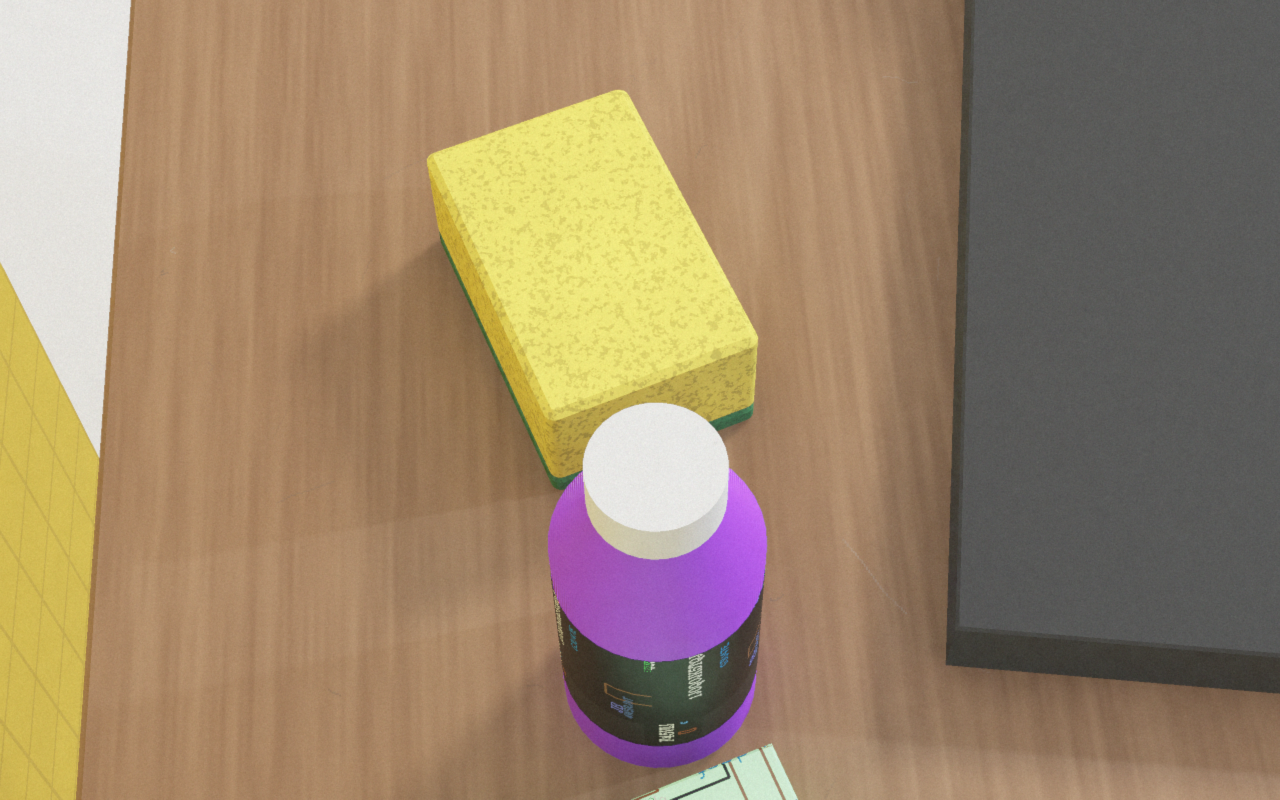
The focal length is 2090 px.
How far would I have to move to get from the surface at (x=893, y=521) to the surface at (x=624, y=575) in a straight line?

around 12.9 centimeters

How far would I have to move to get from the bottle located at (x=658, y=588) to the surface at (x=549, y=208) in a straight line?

around 14.5 centimeters

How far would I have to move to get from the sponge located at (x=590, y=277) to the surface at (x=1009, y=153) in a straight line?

around 12.6 centimeters

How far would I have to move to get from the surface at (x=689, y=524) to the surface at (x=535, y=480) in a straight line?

around 13.8 centimeters

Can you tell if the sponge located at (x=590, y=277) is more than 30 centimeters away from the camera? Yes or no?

yes

